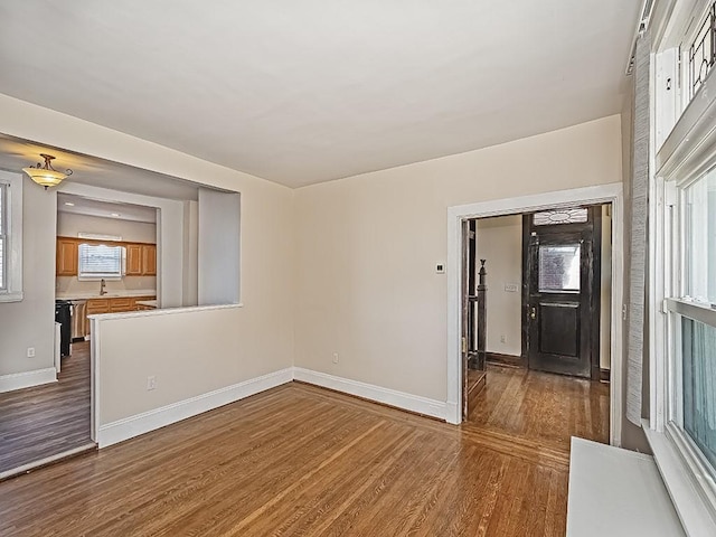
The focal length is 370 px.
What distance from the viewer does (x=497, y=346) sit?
5.69 m

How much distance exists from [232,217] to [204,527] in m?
3.07

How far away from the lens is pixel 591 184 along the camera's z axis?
2762mm

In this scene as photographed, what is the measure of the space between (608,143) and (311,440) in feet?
10.8

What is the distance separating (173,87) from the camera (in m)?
2.26

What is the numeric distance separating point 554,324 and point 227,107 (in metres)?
4.81

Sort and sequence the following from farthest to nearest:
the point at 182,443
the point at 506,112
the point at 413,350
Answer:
the point at 413,350 > the point at 182,443 > the point at 506,112

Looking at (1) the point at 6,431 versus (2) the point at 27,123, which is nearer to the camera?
(2) the point at 27,123

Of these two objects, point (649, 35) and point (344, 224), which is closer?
point (649, 35)

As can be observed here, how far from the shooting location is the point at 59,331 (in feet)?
16.5

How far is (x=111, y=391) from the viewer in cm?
306

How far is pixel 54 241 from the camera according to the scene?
453 centimetres

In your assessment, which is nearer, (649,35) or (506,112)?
(649,35)

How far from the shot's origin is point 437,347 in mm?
3598

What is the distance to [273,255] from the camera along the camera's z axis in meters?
4.57

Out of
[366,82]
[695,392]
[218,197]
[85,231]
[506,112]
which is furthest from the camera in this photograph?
[85,231]

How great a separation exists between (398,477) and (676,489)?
5.81ft

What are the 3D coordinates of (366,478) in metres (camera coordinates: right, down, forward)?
(0.06, 1.46, 2.55)

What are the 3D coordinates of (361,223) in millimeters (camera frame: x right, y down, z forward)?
(45, -518, 4184)

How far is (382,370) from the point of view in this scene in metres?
4.00

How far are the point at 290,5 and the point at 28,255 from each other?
4.66 metres

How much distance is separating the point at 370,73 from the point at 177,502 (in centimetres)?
284

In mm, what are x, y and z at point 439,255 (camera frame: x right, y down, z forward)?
(796, -126, 3588)
